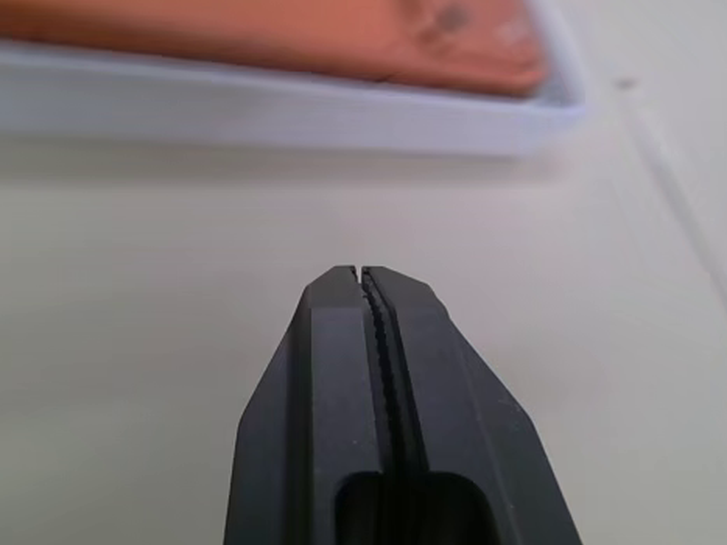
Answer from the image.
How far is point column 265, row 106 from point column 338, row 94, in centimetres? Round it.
As the crow flies, point column 265, row 106 to point column 338, row 94 is 2 cm.

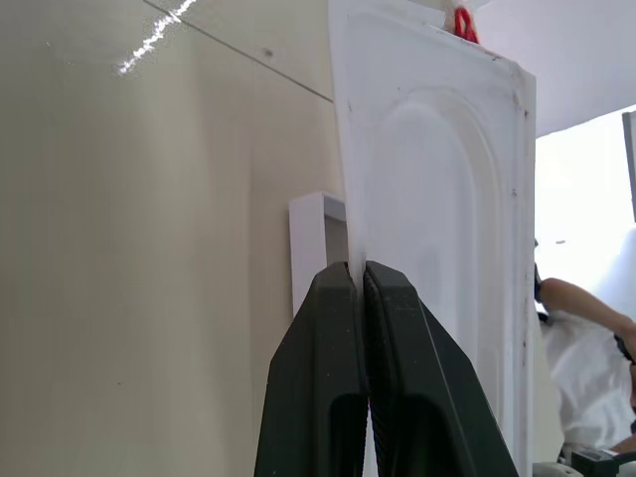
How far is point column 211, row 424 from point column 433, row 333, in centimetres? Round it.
As the crow flies, point column 211, row 424 to point column 433, row 333 is 11 cm.

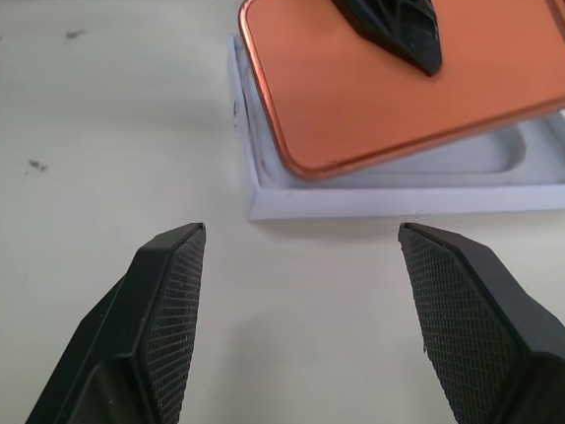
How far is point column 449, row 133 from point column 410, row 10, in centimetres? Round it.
As the crow flies, point column 449, row 133 to point column 410, row 10 is 4 cm.

